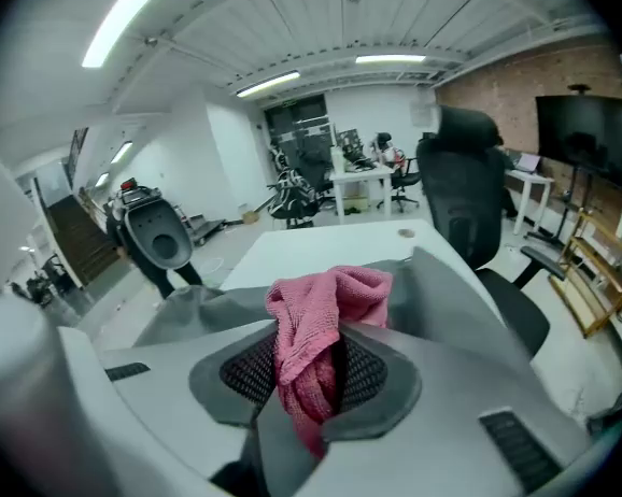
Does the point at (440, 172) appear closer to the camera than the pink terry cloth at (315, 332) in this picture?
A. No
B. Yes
A. No
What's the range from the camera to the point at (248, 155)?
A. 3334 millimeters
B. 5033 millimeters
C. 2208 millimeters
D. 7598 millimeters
A. 3334 millimeters
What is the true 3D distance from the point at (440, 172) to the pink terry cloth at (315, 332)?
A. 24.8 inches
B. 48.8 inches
A. 24.8 inches
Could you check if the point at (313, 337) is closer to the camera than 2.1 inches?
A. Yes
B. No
B. No
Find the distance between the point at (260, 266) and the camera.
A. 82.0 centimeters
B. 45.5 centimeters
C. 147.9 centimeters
B. 45.5 centimeters
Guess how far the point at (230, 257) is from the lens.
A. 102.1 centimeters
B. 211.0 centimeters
B. 211.0 centimeters
